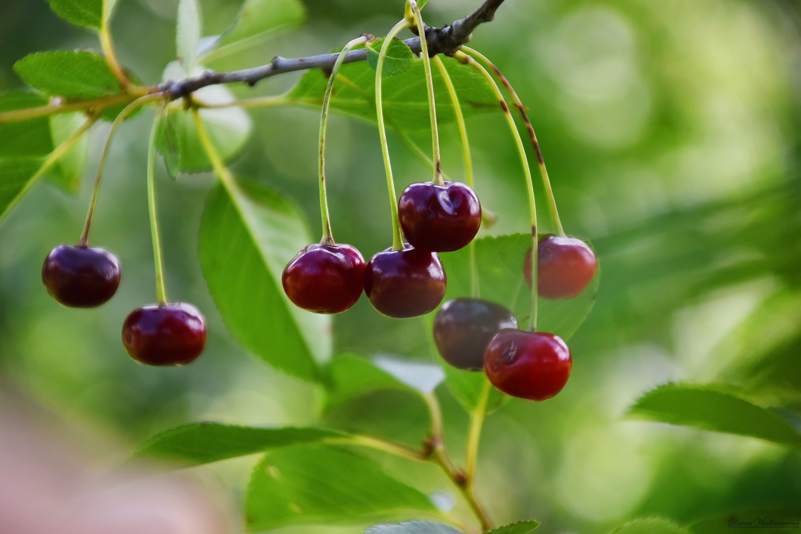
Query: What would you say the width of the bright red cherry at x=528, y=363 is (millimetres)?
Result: 19 mm.
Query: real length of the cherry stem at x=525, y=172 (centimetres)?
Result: 6.6 cm.
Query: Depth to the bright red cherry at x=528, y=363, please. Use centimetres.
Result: 20.8 cm.
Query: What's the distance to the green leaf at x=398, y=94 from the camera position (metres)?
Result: 0.250 m.
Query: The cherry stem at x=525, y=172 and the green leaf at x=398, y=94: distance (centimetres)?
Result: 4.7 cm.
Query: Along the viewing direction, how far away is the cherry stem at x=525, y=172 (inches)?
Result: 8.7 in.
